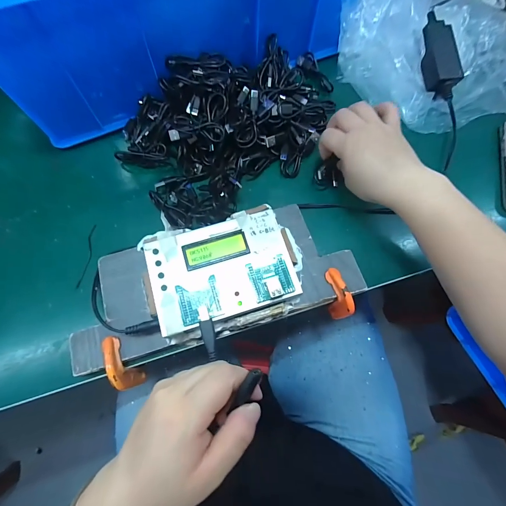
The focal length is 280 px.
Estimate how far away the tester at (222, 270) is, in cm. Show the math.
Edge pixels: (151, 290), (294, 250)
True span ~ 15.5 cm
Apparent span = sqrt((294 - 151)**2 + (290 - 250)**2) = 148 px
Distance = focal length * true span / apparent span = 280 * 15.5 / 148 = 29.3 cm
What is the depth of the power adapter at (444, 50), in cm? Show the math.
Edge pixels: (428, 13), (449, 97)
True span ~ 12.7 cm
Apparent span = sqrt((449 - 428)**2 + (97 - 13)**2) = 87 px
Distance = focal length * true span / apparent span = 280 * 12.7 / 87 = 40.9 cm
